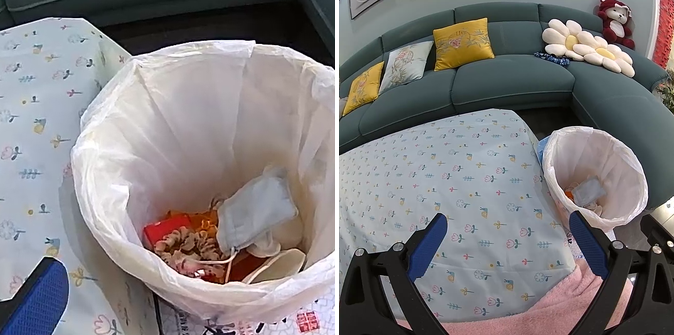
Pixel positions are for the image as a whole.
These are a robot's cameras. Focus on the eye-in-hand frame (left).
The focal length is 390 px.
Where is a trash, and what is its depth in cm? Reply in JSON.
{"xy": [230, 233], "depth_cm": 40.5}
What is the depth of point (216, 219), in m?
0.451
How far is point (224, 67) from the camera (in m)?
0.385
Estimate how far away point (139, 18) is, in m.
0.897
